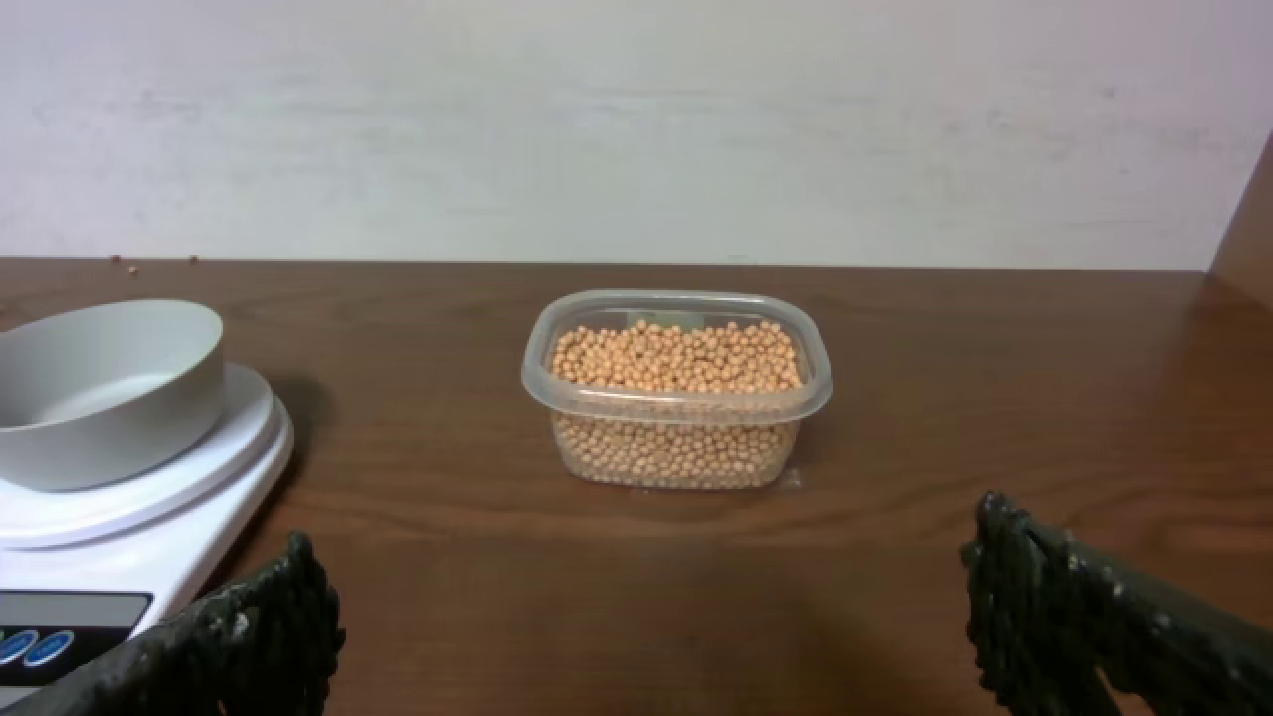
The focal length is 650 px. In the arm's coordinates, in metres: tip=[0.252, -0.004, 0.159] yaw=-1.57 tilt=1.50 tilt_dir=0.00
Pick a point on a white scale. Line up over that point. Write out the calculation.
White scale: at (112, 549)
Going straight down, the gripper lands: below the image
Gap right in the image ≈ -0.229 m
Gap up in the image ≈ 0.141 m
Image right, in the arm's axes = (cos(yaw), sin(yaw)) = (cos(-1.57), sin(-1.57)) = (0.001, -1.000)
Image up, in the arm's axes = (-sin(yaw), cos(yaw)) = (1.000, 0.001)
Move = gap right · image right + gap up · image up = -0.229 · (0.001, -1.000) + 0.141 · (1.000, 0.001) = (0.141, 0.229) m
Target = tip + move = (0.252, -0.004) + (0.141, 0.229) = (0.393, 0.225) m
Distance to move = √(0.141² + 0.229²) = 0.269 m
Lined up to begin with (within 0.02 m)? 0.269 ≥ 0.02, so no
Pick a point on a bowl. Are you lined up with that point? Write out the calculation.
Bowl: at (112, 370)
Going straight down, the gripper lands: below the image
Gap right in the image ≈ -0.290 m
Gap up in the image ≈ 0.242 m
Image right, in the arm's axes = (cos(yaw), sin(yaw)) = (cos(-1.57), sin(-1.57)) = (0.001, -1.000)
Image up, in the arm's axes = (-sin(yaw), cos(yaw)) = (1.000, 0.001)
Move = gap right · image right + gap up · image up = -0.290 · (0.001, -1.000) + 0.242 · (1.000, 0.001) = (0.242, 0.290) m
Target = tip + move = (0.252, -0.004) + (0.242, 0.290) = (0.494, 0.286) m
Distance to move = √(0.242² + 0.290²) = 0.378 m
Lined up (within 0.02 m)? 0.378 ≥ 0.02, so no
